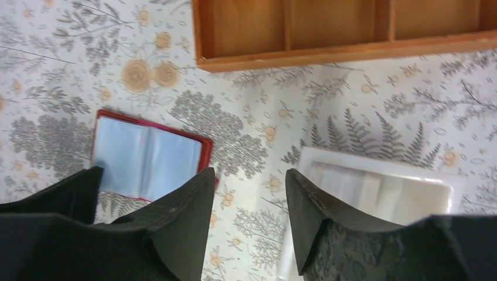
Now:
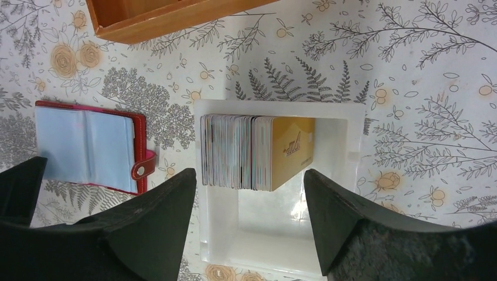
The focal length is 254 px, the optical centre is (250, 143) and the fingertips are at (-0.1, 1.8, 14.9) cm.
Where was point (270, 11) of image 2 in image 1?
[359, 68]
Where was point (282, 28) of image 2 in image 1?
[368, 85]
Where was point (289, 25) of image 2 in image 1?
[374, 83]
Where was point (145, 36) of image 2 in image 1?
[234, 69]
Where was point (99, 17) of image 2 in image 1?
[202, 49]
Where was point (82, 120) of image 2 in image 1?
[146, 136]
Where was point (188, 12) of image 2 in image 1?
[293, 59]
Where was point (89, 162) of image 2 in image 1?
[144, 177]
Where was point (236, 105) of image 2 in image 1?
[345, 158]
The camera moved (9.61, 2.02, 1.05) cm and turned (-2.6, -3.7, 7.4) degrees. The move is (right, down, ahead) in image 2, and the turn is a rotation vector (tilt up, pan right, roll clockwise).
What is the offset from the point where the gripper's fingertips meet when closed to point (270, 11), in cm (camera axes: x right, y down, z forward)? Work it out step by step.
Same point in image 1: (359, 68)
Lens distortion: small
Without the rotation = (359, 68) rotated by (2.6, 3.7, -7.4) degrees = (369, 38)
Shift in x = 369 − 270 = 99 px
Pixels from centre = 369 − 250 = 119 px
Depth = (focal length × move right − pixels from centre × move ahead) / shift = (254 × 9.61 − 119 × 1.05) / 99 = (2440.94 − 124.95) / 99 = 2315.99 / 99 = 23.4 cm
Right of the camera = (x − centre x) × depth / focal length = (270 − 250) × 23.4 / 254 = 1.8 cm
Down from the camera = (y − centre y) × depth / focal length = (11 − 143) × 23.4 / 254 = -12.2 cm
From the fingertips = (right, down, depth) − fingertips = (1.8, -12.2, 23.4) − (-0.1, 1.8, 14.9) = (1.9, -14.0, 8.5) cm
Would the fingertips close on that exact spot? no
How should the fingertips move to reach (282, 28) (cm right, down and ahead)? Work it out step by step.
Same point in image 1: (368, 85)
Lens distortion: small
Without the rotation = (368, 85) rotated by (2.6, 3.7, -7.4) degrees = (381, 54)
Shift in x = 381 − 282 = 99 px
Pixels from centre = 381 − 250 = 131 px
Depth = (focal length × move right − pixels from centre × move ahead) / shift = (254 × 9.61 − 131 × 1.05) / 99 = (2440.94 − 137.55) / 99 = 2303.39 / 99 = 23.3 cm
Right of the camera = (x − centre x) × depth / focal length = (282 − 250) × 23.3 / 254 = 2.9 cm
Down from the camera = (y − centre y) × depth / focal length = (28 − 143) × 23.3 / 254 = -10.5 cm
From the fingertips = (right, down, depth) − fingertips = (2.9, -10.5, 23.3) − (-0.1, 1.8, 14.9) = (3.0, -12.3, 8.4) cm
Would the fingertips close on that exact spot? no
